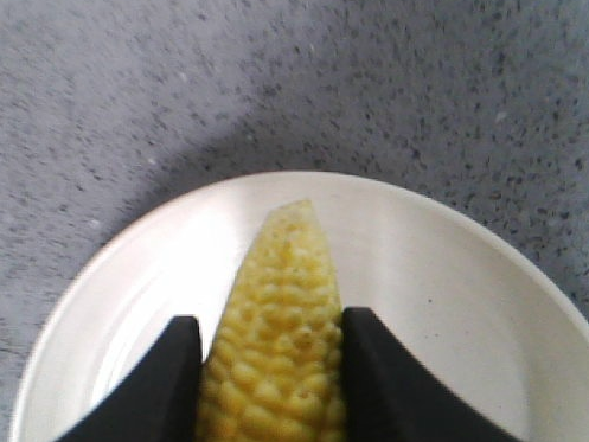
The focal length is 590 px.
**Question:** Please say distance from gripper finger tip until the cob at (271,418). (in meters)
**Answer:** 0.022 meters

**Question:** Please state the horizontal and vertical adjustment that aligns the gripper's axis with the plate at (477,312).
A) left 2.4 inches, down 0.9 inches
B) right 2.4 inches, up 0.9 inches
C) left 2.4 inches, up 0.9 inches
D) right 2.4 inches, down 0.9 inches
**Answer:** D) right 2.4 inches, down 0.9 inches

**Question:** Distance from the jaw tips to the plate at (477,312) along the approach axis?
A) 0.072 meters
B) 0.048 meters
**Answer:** B) 0.048 meters

